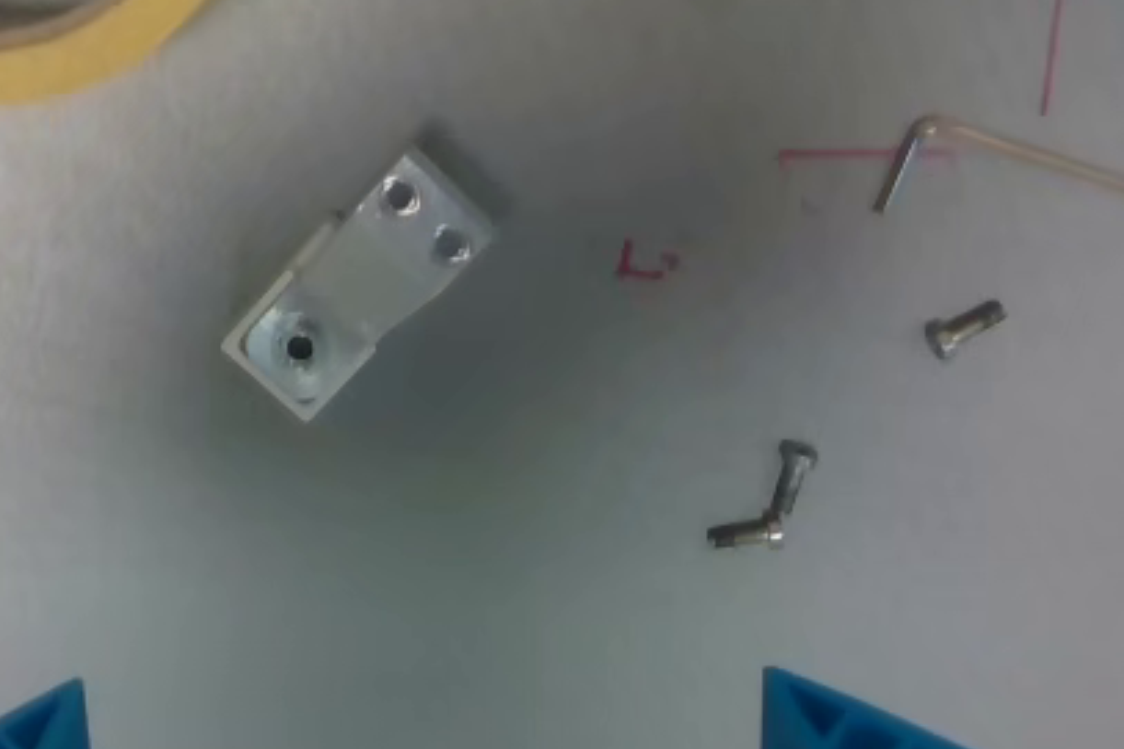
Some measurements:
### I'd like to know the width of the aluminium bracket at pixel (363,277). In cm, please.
1.8 cm

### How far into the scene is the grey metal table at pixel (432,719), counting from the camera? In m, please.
0.300 m

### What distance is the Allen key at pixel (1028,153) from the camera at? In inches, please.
10.2 in

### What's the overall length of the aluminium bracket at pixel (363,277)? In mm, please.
43 mm

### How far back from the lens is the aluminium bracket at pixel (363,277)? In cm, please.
25.3 cm

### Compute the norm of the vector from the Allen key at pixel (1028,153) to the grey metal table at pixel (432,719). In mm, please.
135 mm

